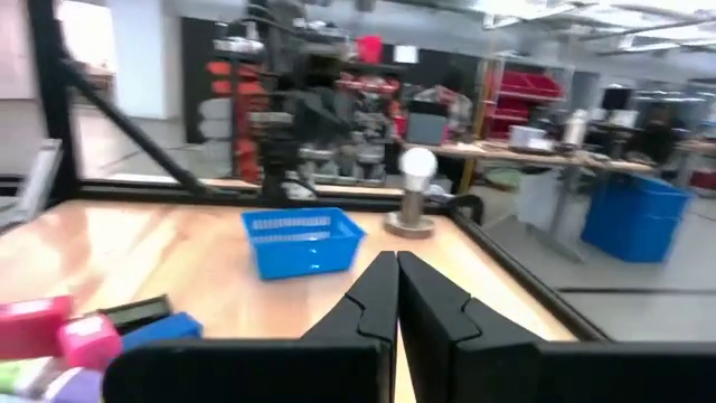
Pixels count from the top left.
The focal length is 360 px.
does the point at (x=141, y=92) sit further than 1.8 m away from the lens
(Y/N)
Y
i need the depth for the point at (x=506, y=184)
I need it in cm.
364.7 cm
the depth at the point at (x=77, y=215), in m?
0.583 m
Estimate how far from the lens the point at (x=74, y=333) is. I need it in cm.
29.0 cm
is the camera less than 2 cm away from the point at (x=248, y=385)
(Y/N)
N
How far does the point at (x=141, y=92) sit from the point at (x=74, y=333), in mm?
4480 mm
